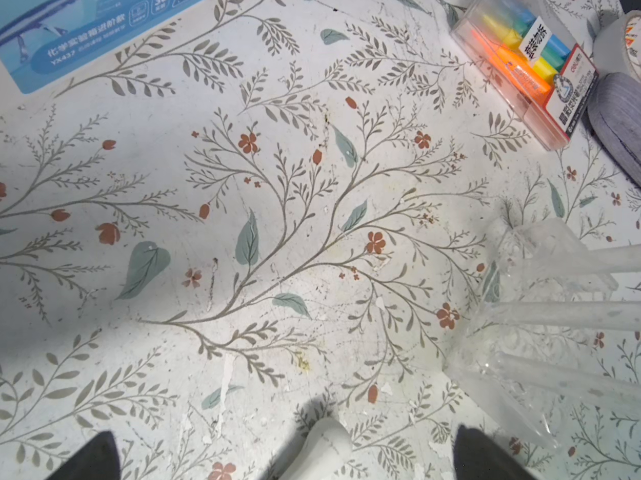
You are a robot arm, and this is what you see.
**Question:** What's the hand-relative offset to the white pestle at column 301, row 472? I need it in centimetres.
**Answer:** 0.9 centimeters to the right; 9.6 centimeters down; 5.7 centimeters forward.

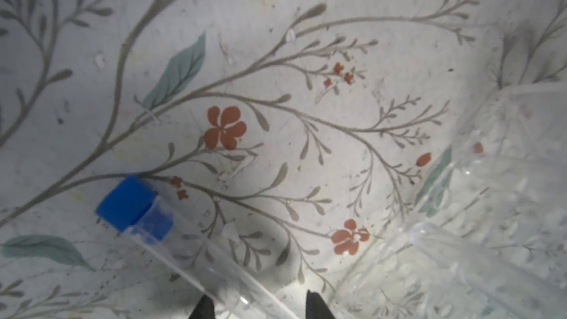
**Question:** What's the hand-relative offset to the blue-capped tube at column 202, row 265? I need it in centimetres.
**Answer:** 2.3 centimeters to the left; 1.5 centimeters up; 0.8 centimeters forward.

